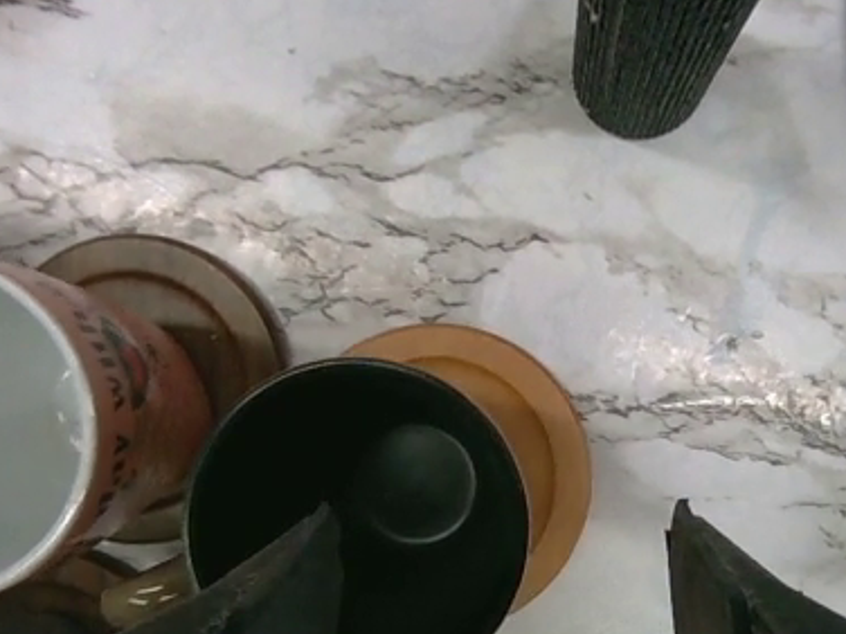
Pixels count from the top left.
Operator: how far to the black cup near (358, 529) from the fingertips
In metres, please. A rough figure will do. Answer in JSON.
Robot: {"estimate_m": 0.11}
